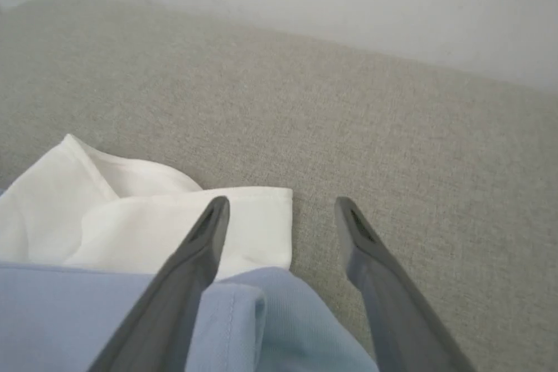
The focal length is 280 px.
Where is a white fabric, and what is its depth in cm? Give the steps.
Pixel: (151, 215)
Edge pixels: (2, 194), (292, 222)
Size in the image = √((292 - 2)² + (222 - 194)²) = 291 px
True size ≈ 18.3 cm
Distance from the camera = focal length × true size / size in the image = 280 × 18.3 / 291 = 17.6 cm
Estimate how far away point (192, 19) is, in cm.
33.4
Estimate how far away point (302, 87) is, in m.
0.255
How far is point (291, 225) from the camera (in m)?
0.179
